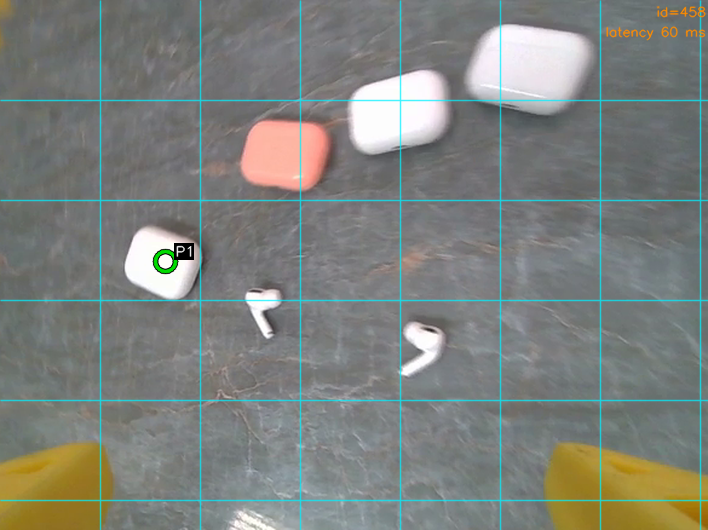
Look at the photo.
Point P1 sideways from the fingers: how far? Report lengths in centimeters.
left: 11.1cm
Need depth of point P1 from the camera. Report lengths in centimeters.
32.7cm
